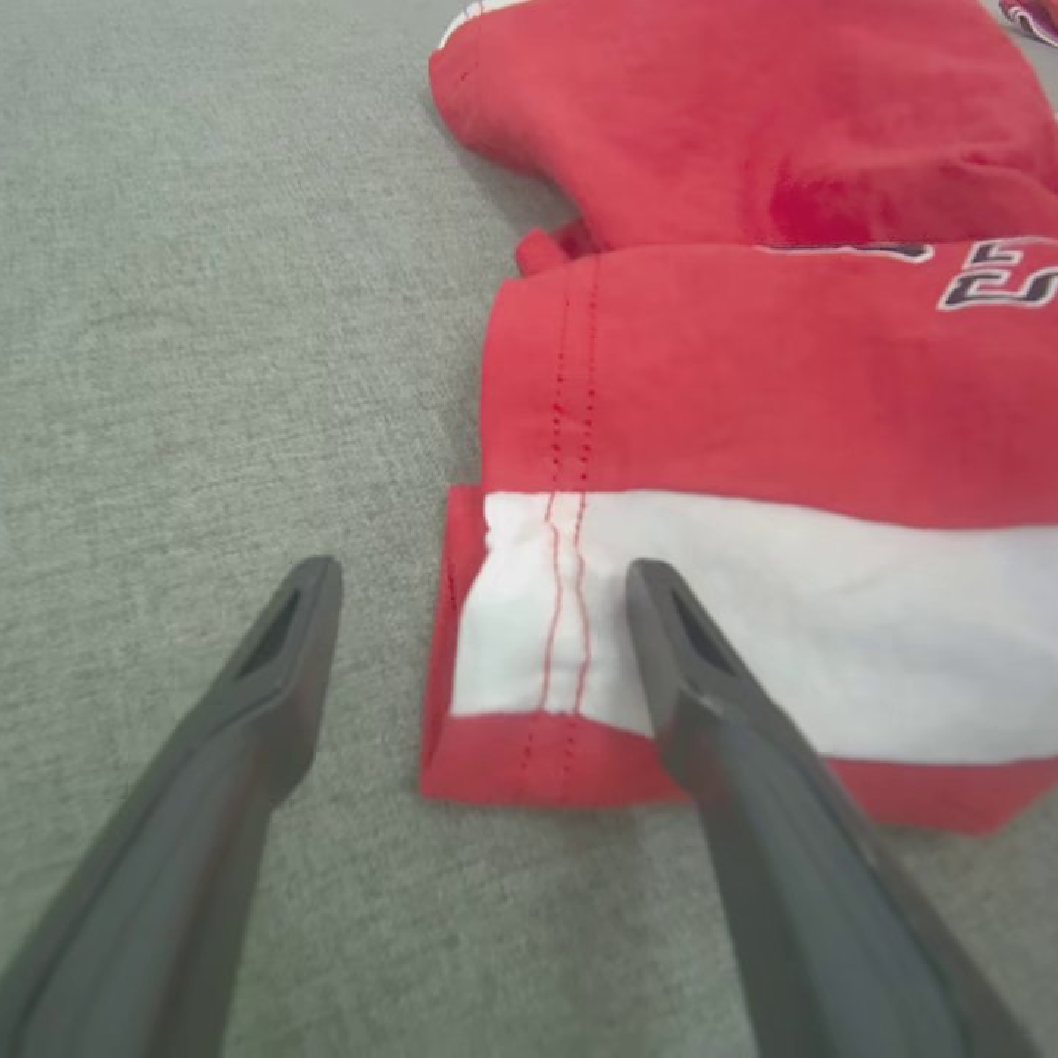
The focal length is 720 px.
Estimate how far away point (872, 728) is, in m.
0.099
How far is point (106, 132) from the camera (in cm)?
17.8
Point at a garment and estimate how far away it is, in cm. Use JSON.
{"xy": [957, 445], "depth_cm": 10.4}
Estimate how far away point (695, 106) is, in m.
0.163
